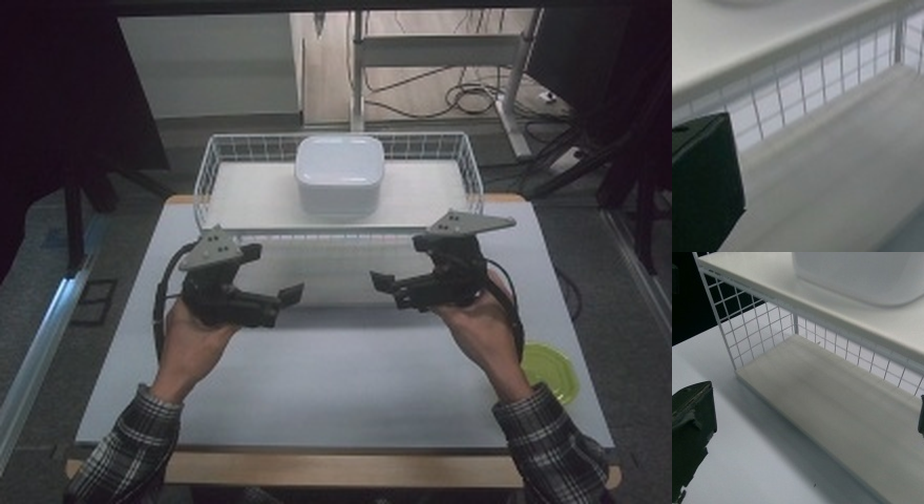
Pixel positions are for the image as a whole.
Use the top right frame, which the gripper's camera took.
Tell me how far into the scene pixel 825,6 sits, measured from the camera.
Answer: Around 18.4 centimeters.
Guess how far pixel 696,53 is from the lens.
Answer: Pixel 696,53 sits about 16.3 centimeters away.
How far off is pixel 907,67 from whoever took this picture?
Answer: Roughly 47.4 centimeters from the viewpoint.
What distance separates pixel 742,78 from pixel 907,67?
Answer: Best guess: 34.7 centimeters.
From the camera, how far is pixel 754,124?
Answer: Depth: 41.0 centimeters.
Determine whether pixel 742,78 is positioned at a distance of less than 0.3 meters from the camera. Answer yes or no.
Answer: Yes
